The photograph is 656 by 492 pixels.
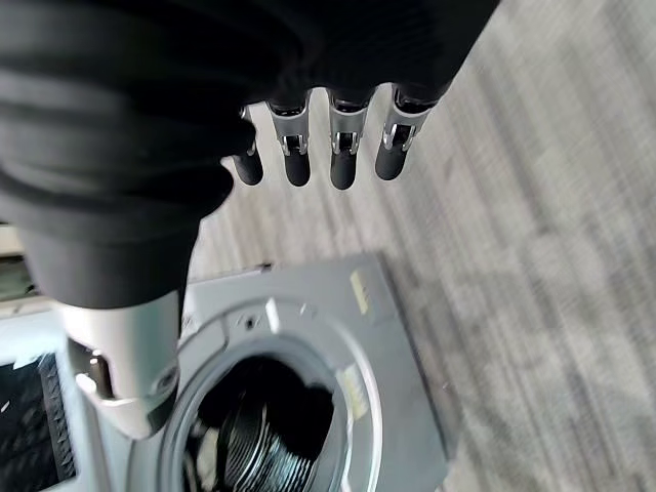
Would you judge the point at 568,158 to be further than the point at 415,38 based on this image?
Yes

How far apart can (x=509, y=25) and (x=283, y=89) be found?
720mm

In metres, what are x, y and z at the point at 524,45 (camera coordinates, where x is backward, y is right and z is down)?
(-0.564, 0.367, -0.374)

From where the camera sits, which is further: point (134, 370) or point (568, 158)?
point (568, 158)

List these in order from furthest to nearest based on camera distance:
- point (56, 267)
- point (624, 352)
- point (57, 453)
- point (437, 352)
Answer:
1. point (437, 352)
2. point (624, 352)
3. point (57, 453)
4. point (56, 267)

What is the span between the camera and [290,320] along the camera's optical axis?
616 millimetres

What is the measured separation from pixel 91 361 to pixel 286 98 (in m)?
0.084

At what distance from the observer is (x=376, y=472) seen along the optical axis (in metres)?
0.623

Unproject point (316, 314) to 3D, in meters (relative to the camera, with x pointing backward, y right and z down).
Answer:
(-0.647, 0.007, 0.105)

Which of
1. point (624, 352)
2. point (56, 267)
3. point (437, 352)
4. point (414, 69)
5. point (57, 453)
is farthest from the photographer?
point (437, 352)

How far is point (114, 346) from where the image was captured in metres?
0.073

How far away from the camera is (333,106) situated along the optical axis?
14.3cm

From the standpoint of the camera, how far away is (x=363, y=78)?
8.5 cm

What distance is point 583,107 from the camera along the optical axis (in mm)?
514

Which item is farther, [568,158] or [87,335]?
[568,158]

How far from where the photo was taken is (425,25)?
7.2 cm

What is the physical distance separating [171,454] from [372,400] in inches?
14.93

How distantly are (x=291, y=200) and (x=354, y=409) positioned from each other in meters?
0.712

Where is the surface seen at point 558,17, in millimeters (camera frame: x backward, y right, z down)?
(-521, 397, -395)

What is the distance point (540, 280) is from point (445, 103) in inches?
15.71

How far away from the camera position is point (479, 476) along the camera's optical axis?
72.2cm

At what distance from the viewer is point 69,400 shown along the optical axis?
0.406 metres

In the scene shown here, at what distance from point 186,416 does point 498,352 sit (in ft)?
1.939
